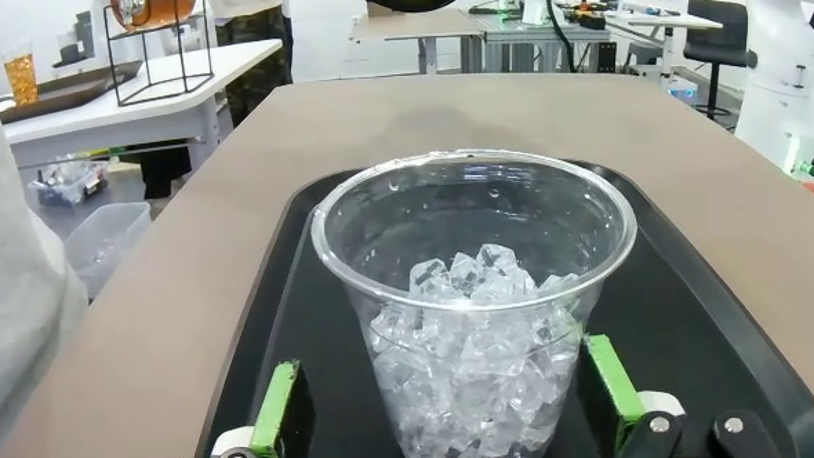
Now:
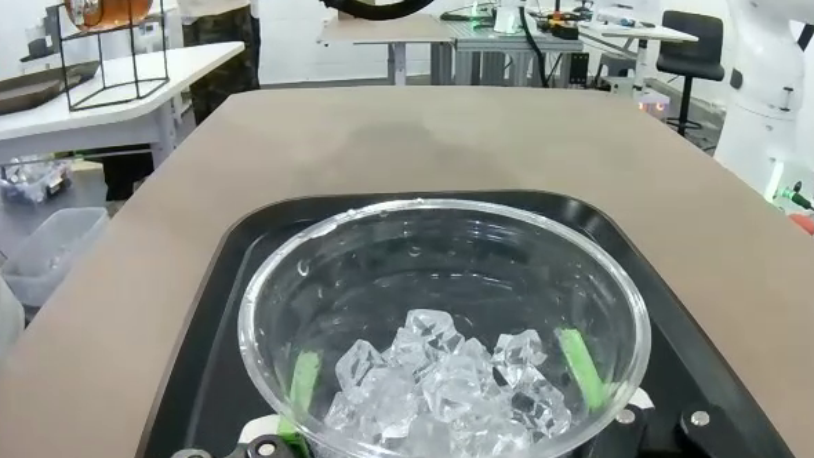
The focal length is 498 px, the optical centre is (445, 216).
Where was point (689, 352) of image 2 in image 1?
[703, 288]
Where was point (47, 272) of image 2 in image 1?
[92, 266]
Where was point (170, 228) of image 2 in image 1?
[235, 199]
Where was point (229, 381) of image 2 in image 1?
[302, 316]
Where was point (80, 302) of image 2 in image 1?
[156, 263]
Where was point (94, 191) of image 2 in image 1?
[132, 190]
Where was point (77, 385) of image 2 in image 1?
[159, 329]
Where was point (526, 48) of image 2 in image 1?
[554, 39]
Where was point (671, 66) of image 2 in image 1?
[698, 54]
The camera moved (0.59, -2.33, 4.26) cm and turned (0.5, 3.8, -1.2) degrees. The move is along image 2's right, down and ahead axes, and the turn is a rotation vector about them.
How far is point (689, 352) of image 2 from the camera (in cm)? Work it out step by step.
Same point in image 1: (703, 288)
Lens distortion: too large to triangulate
Depth by eye ~ 23.8 cm
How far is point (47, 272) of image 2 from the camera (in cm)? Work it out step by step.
Same point in image 1: (92, 266)
Lens distortion: too large to triangulate
Depth by eye ~ 98.6 cm
